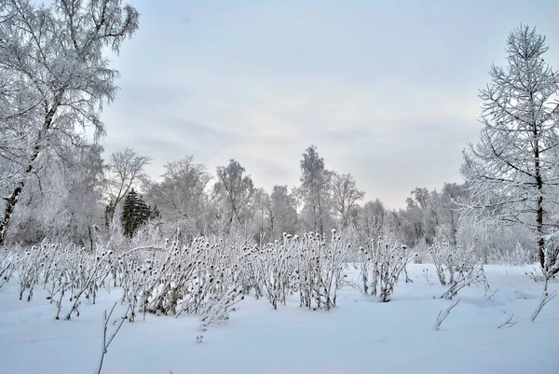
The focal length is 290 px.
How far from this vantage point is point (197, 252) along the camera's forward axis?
3836 mm

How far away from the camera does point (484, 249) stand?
54.2 feet

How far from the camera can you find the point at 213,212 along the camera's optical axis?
34062 millimetres

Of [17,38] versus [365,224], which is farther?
[365,224]

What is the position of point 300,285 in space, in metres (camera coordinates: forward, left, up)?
(3.92, -0.29, -1.36)

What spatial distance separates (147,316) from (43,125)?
8.81 m

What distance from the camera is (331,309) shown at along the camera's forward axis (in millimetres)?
3787

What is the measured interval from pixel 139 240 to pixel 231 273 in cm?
639

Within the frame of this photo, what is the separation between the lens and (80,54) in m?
10.4

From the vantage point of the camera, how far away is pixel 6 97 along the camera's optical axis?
4.27 m

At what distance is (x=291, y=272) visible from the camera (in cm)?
449

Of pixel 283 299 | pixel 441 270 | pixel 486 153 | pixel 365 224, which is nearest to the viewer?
pixel 283 299

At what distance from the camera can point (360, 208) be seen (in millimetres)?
38219

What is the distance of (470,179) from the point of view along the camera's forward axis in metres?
7.13

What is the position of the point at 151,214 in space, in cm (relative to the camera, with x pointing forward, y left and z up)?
(2973, 1335, -282)

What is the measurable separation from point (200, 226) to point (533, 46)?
2645cm

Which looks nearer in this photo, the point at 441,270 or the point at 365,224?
the point at 441,270

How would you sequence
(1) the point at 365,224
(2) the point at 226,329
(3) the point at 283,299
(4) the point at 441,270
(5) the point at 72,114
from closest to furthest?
1. (2) the point at 226,329
2. (3) the point at 283,299
3. (4) the point at 441,270
4. (5) the point at 72,114
5. (1) the point at 365,224

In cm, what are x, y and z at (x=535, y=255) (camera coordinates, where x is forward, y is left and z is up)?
(1445, -1296, -345)

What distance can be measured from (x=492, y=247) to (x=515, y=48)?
14376mm

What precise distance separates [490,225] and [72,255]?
990 cm

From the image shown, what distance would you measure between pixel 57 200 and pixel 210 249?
31.9ft

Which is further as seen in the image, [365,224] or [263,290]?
[365,224]
